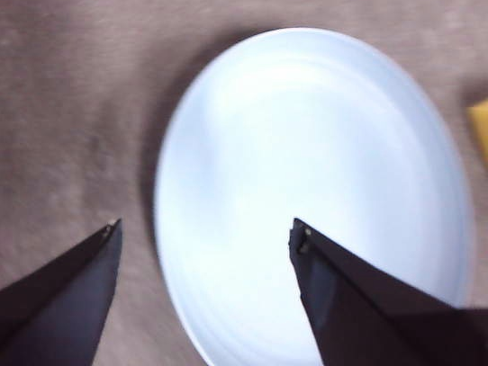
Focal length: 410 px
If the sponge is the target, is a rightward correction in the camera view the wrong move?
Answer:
no
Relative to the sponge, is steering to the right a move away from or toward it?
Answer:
toward
